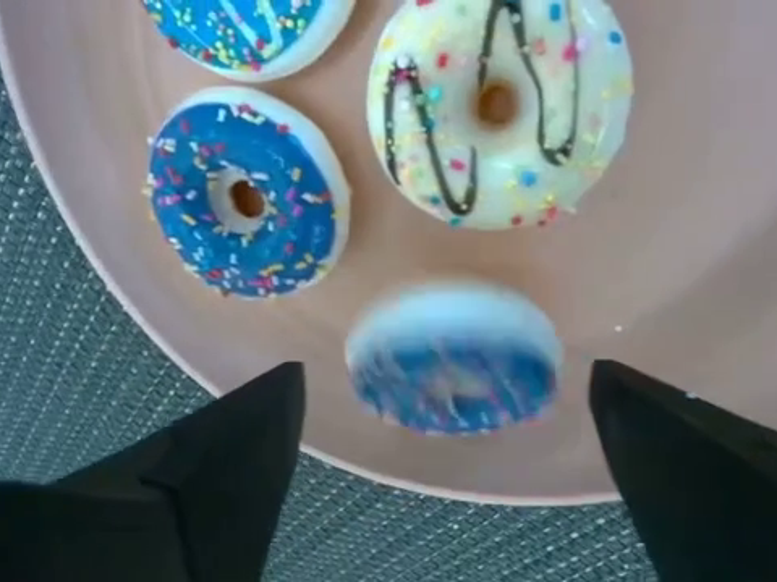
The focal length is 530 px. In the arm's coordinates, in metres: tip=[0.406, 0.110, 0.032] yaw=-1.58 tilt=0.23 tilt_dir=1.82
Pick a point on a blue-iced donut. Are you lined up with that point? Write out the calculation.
Blue-iced donut: at (235, 139)
Spot straight below the gripper: (454, 379)
Error right in the image: about -0.048 m
Error up in the image: about 0.049 m
Image right, in the arm's axes = (cos(yaw), sin(yaw)) = (cos(-1.58), sin(-1.58)) = (-0.009, -1.000)
Image up, in the arm's axes = (-sin(yaw), cos(yaw)) = (1.000, -0.009)
Move = error right * image right + error up * image up = -0.048 * (-0.009, -1.000) + 0.049 * (1.000, -0.009) = (0.049, 0.048) m
Goal = tip + move = (0.406, 0.110) + (0.049, 0.048) = (0.455, 0.158) m
Distance to move = sqrt(0.049^2 + 0.048^2) = 0.069 m
Lined up (within 0.02 m)? 0.069 >= 0.02, so no
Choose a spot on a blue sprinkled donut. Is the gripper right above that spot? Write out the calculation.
Blue sprinkled donut: at (455, 346)
Spot straight below the gripper: (454, 379)
Error right in the image: about -0.001 m
Error up in the image: about 0.007 m
Image right, in the arm's axes = (cos(yaw), sin(yaw)) = (cos(-1.58), sin(-1.58)) = (-0.009, -1.000)
Image up, in the arm's axes = (-sin(yaw), cos(yaw)) = (1.000, -0.009)
Move = error right * image right + error up * image up = -0.001 * (-0.009, -1.000) + 0.007 * (1.000, -0.009) = (0.007, 0.001) m
Goal = tip + move = (0.406, 0.110) + (0.007, 0.001) = (0.413, 0.111) m
Distance to move = sqrt(0.007^2 + 0.001^2) = 0.007 m
Lined up (within 0.02 m)? 0.007 < 0.02, so yes
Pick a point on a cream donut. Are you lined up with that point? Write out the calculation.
Cream donut: at (502, 81)
Spot straight below the gripper: (454, 379)
Error right in the image: about 0.005 m
Error up in the image: about 0.059 m
Image right, in the arm's axes = (cos(yaw), sin(yaw)) = (cos(-1.58), sin(-1.58)) = (-0.009, -1.000)
Image up, in the arm's axes = (-sin(yaw), cos(yaw)) = (1.000, -0.009)
Move = error right * image right + error up * image up = 0.005 * (-0.009, -1.000) + 0.059 * (1.000, -0.009) = (0.059, -0.006) m
Goal = tip + move = (0.406, 0.110) + (0.059, -0.006) = (0.465, 0.104) m
Distance to move = sqrt(0.059^2 + (-0.006)^2) = 0.059 m
Lined up (within 0.02 m)? 0.059 >= 0.02, so no
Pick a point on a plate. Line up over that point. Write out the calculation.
Plate: at (726, 274)
Spot straight below the gripper: (454, 379)
Error right in the image: about 0.055 m
Error up in the image: about 0.021 m
Image right, in the arm's axes = (cos(yaw), sin(yaw)) = (cos(-1.58), sin(-1.58)) = (-0.009, -1.000)
Image up, in the arm's axes = (-sin(yaw), cos(yaw)) = (1.000, -0.009)
Move = error right * image right + error up * image up = 0.055 * (-0.009, -1.000) + 0.021 * (1.000, -0.009) = (0.021, -0.055) m
Goal = tip + move = (0.406, 0.110) + (0.021, -0.055) = (0.427, 0.055) m
Distance to move = sqrt(0.021^2 + (-0.055)^2) = 0.059 m
Lined up before moving (within 0.02 m)? 0.059 >= 0.02, so no
